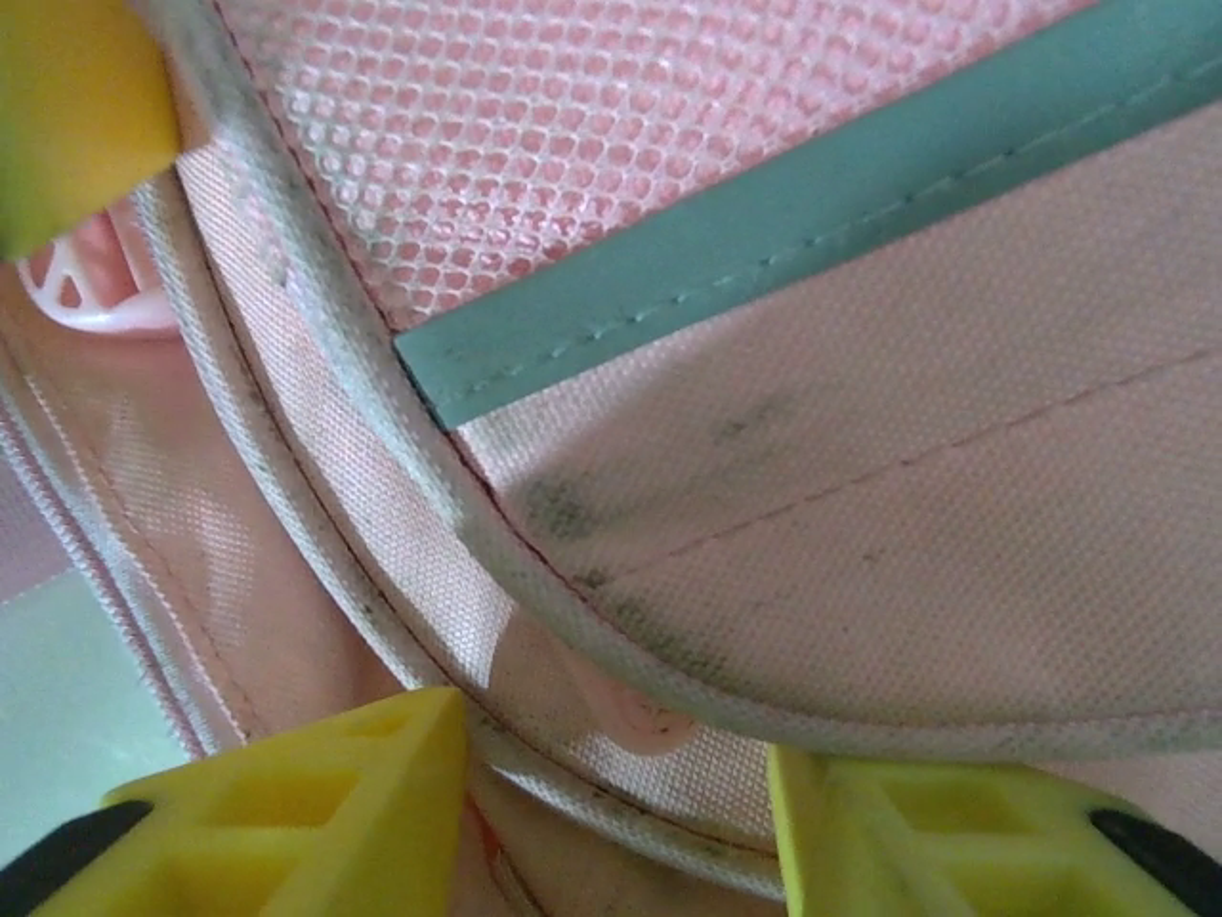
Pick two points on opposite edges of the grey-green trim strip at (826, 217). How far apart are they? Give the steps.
Real size: about 1.1 cm
Opposite edges: (796, 147), (845, 259)
Size in pixels = sqrt((845 - 796)^2 + (259 - 147)^2) = 122 px
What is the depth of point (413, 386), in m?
0.08
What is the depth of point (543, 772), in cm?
9.4
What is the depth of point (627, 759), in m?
0.09
